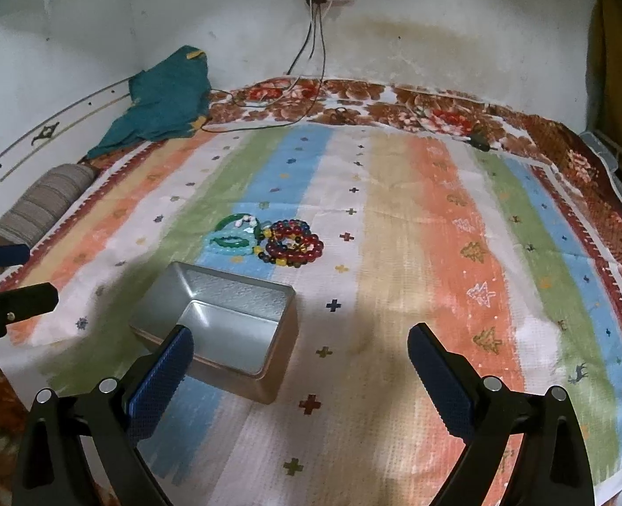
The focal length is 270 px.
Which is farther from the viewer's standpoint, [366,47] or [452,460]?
[366,47]

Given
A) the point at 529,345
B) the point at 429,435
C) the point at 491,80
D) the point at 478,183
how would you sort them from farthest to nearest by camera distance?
the point at 491,80
the point at 478,183
the point at 529,345
the point at 429,435

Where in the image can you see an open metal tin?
[224, 326]

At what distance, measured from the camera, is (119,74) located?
2.664 ft

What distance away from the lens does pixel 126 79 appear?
0.864 m

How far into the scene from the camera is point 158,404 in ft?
0.228

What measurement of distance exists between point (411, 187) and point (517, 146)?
550 millimetres

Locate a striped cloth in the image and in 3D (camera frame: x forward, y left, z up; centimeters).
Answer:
(415, 254), at (34.4, -13.9, -0.2)

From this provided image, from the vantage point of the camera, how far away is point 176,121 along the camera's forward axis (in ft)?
2.501

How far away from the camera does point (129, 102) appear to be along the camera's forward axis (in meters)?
0.913

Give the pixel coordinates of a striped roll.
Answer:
[41, 205]

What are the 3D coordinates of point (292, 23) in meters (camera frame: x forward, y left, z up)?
(0.742, 0.064, 0.860)

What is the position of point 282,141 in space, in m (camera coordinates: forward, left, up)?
(0.635, 0.070, 0.278)

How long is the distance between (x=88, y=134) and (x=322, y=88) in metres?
0.970

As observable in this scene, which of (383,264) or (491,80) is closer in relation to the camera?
(383,264)

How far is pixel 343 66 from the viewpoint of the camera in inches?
32.88

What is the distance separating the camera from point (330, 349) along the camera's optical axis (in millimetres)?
255

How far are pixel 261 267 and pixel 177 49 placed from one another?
1.198 meters

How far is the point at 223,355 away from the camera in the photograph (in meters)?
0.251

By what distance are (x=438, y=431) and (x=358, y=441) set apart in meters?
0.074

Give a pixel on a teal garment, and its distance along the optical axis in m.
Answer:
[161, 98], 0.766 m
